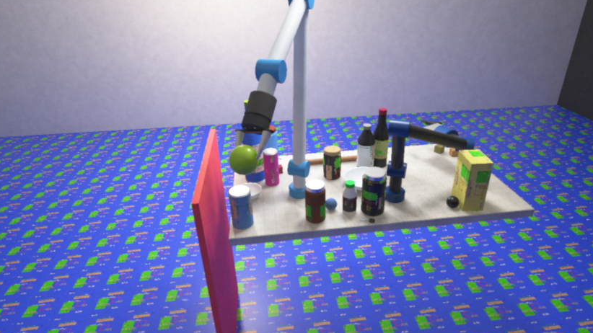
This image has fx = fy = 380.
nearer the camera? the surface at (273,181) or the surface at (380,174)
surface at (380,174)
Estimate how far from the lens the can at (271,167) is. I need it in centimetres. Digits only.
134.1
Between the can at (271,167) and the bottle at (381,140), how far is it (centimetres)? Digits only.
42.9
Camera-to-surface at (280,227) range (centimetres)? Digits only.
116.1
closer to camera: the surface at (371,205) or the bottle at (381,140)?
surface at (371,205)
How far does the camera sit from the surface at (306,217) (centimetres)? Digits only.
117.2
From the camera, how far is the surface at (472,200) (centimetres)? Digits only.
118.1
